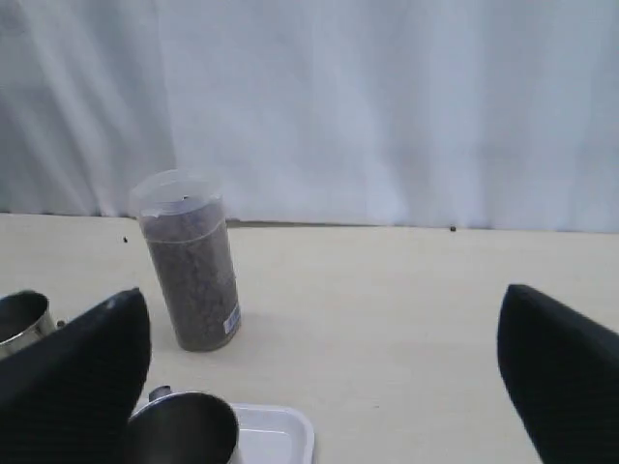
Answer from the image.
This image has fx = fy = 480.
> depth check: the spot at pixel (591, 287) vs the spot at pixel (21, 196), which is farther
Answer in a sentence.
Depth comparison of the spot at pixel (591, 287) and the spot at pixel (21, 196): the farther is the spot at pixel (21, 196).
> Let me know the depth of the spot at pixel (523, 184). Answer in a sentence.
The estimated depth of the spot at pixel (523, 184) from the camera is 63.2 cm.
> How far is the spot at pixel (160, 188) from me, looking through this camera? Answer in a sentence.
The camera is separated from the spot at pixel (160, 188) by 45.5 cm.
> How far into the scene is the spot at pixel (295, 245), counting from the camera? Answer in a sentence.
The camera is separated from the spot at pixel (295, 245) by 70.0 cm.
